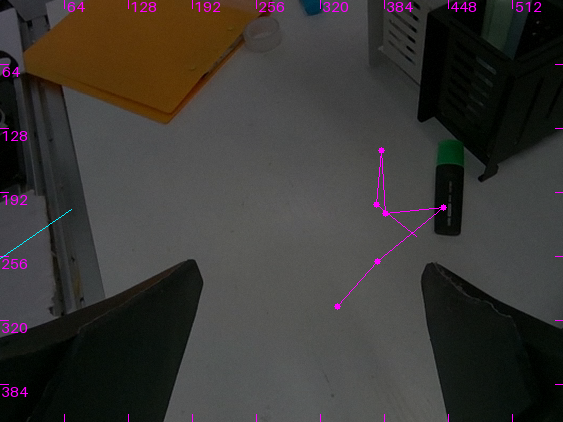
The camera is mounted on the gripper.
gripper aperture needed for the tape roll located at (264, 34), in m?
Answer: 0.050 m.
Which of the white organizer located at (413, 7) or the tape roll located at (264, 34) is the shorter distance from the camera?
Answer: The white organizer.
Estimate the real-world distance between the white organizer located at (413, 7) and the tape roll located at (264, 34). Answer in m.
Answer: 0.252 m.
